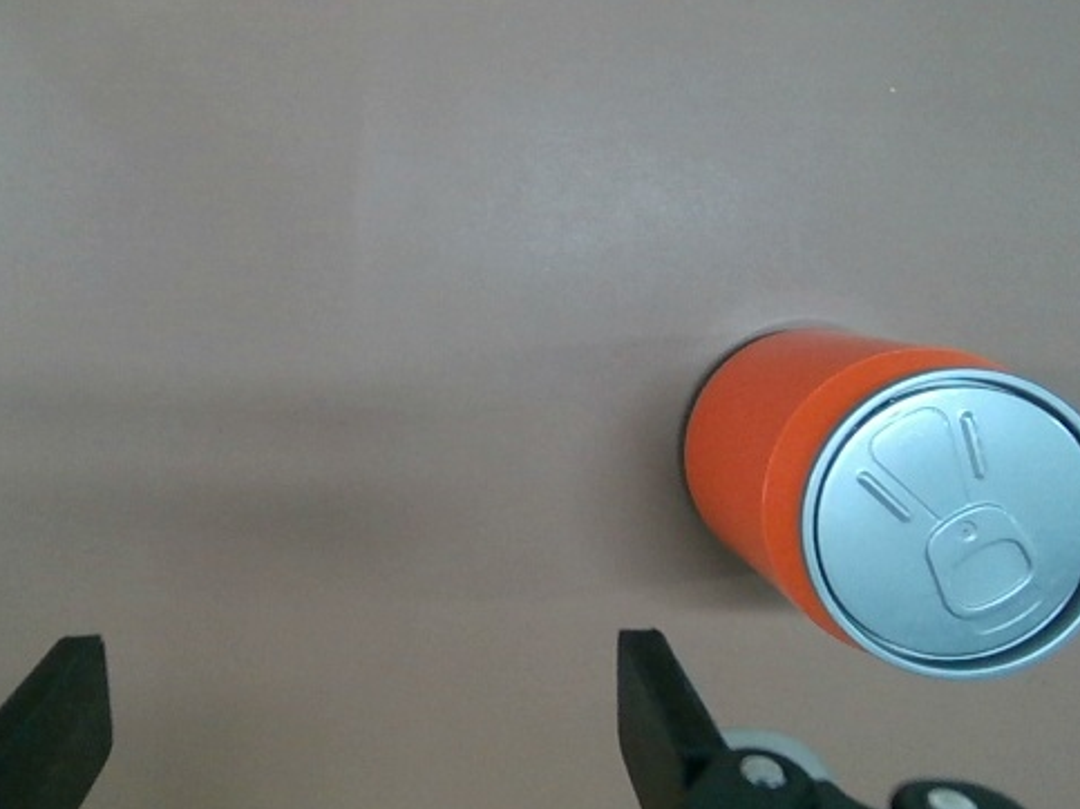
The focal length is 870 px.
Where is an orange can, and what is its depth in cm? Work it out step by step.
Pixel: (924, 499)
Edge pixels: (832, 634), (972, 354)
Size in pixels = sqrt((972 - 832)**2 + (634 - 354)**2) = 313 px
True size ~ 16.7 cm
Distance = focal length * true size / size in pixels = 870 * 16.7 / 313 = 46.4 cm
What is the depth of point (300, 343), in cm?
65.7
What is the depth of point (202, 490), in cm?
66.9
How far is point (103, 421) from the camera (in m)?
0.667
